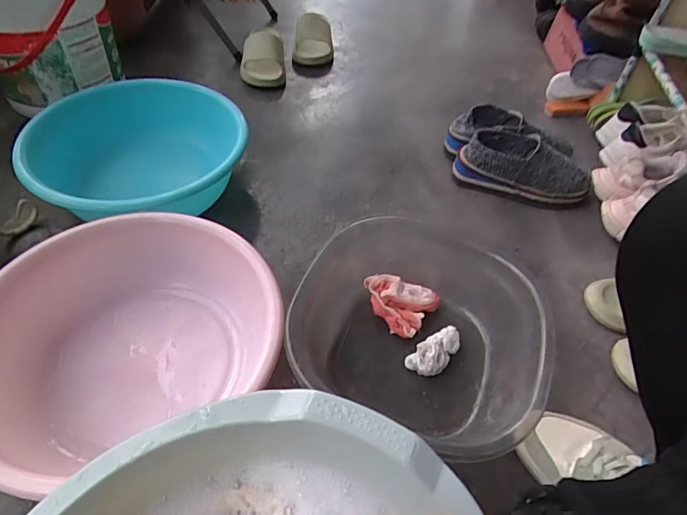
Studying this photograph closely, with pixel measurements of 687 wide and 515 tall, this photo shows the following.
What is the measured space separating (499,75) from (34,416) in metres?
1.24

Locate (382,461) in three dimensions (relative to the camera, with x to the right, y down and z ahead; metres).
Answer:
(0.030, 0.160, 0.355)

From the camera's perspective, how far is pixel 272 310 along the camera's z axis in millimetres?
514

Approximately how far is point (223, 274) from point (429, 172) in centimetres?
47.5

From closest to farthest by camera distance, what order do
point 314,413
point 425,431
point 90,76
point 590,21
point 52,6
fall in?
point 314,413
point 425,431
point 52,6
point 90,76
point 590,21

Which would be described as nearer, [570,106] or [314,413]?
[314,413]

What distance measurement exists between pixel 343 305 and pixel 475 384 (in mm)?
211

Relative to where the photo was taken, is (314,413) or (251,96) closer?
(314,413)

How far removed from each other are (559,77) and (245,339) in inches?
36.73

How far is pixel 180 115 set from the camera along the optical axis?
2.621ft

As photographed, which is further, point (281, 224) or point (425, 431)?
point (281, 224)

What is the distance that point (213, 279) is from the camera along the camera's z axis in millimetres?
601

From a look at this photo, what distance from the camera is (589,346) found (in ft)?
2.08

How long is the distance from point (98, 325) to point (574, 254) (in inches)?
29.03

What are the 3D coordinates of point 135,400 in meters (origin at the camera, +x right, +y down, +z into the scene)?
(-0.254, 0.175, 0.551)

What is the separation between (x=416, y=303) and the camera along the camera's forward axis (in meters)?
0.62

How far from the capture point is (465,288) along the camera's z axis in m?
0.67

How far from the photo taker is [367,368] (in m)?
0.60

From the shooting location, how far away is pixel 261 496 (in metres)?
0.41

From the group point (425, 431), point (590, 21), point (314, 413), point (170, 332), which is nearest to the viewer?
point (314, 413)

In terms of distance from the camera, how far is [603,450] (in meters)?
0.48

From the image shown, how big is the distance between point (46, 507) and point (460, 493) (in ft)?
0.98

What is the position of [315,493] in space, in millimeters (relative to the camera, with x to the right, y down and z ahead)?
(-25, 212, 404)
